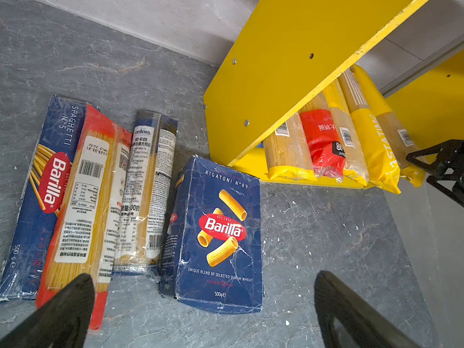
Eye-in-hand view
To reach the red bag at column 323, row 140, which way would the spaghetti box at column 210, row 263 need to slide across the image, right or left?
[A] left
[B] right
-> B
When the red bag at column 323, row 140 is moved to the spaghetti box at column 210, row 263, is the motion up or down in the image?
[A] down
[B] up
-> A
